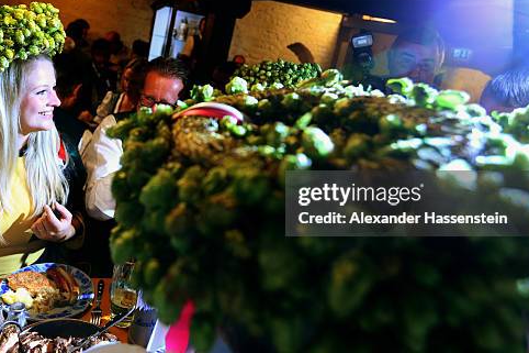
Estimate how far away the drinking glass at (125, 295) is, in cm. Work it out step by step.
Edge pixels: (125, 262), (125, 328)
Actual size ≈ 19.8 cm
Size in pixels = 328 − 262 = 66 px
Focal length ≈ 450 px
Distance = focal length × actual size / size in pixels = 450 × 19.8 / 66 = 135.0 cm
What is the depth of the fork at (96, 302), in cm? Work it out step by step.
Edge pixels: (99, 279), (95, 325)
Actual size ≈ 14.7 cm
Size in pixels = √((99 − 95)² + (325 − 279)²) = 46 px
Distance = focal length × actual size / size in pixels = 450 × 14.7 / 46 = 143.8 cm
